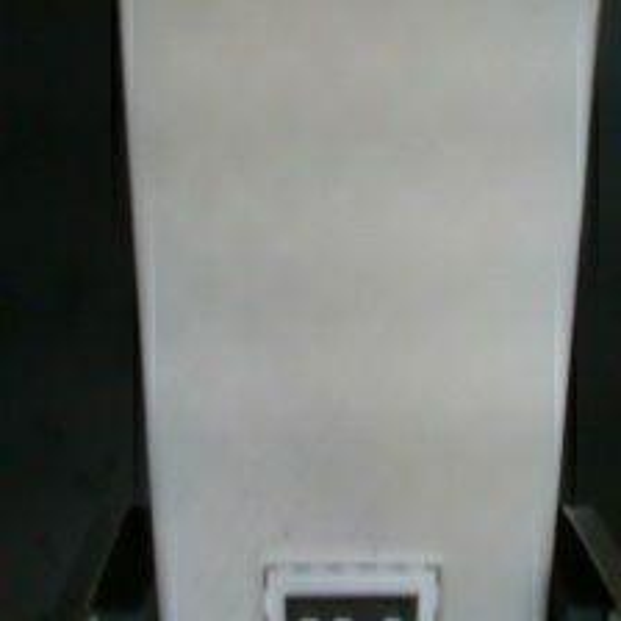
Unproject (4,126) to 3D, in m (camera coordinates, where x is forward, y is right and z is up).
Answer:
(0.204, -0.145, 0.047)

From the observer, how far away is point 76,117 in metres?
0.21

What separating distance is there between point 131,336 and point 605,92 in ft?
0.85

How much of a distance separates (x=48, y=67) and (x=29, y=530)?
13.5 cm

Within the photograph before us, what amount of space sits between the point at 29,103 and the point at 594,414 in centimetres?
31.7

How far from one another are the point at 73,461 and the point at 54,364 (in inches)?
1.21

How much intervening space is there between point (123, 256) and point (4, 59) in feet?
0.23

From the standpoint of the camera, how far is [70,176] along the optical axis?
0.690 ft

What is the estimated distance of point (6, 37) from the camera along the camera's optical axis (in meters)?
0.20

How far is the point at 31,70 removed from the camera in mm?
202

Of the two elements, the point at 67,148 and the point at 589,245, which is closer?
the point at 67,148

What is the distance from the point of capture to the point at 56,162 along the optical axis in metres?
0.21

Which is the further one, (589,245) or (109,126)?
(589,245)

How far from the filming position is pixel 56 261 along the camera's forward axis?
21.5 centimetres

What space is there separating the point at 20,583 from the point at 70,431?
0.06 m

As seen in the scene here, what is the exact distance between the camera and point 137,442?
0.23 m

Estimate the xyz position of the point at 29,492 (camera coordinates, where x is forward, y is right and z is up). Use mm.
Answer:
(229, -149, -55)

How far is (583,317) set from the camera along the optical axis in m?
0.25

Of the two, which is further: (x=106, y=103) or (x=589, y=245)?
(x=589, y=245)

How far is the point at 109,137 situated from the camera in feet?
0.69

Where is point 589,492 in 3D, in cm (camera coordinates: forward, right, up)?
(26.7, 16.7, -6.4)
